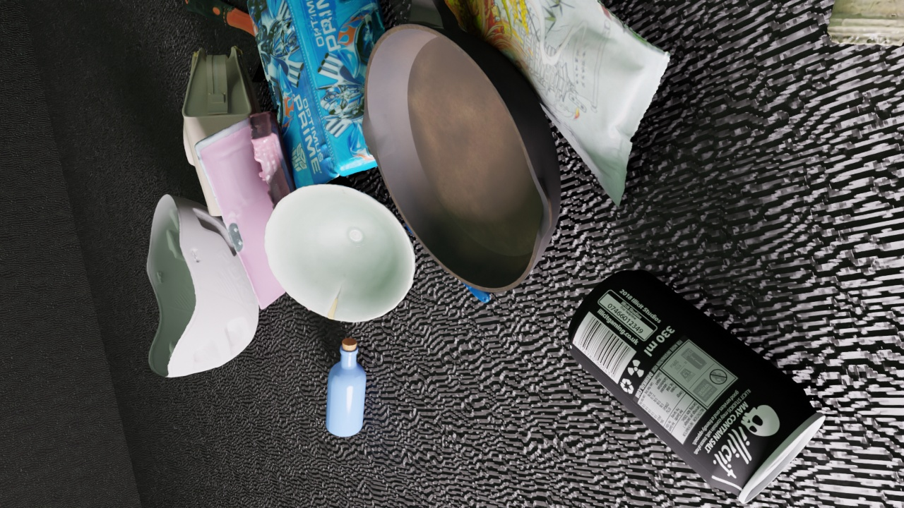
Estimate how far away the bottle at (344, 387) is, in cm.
82.3
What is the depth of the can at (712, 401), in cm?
41.7
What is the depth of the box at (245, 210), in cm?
77.4
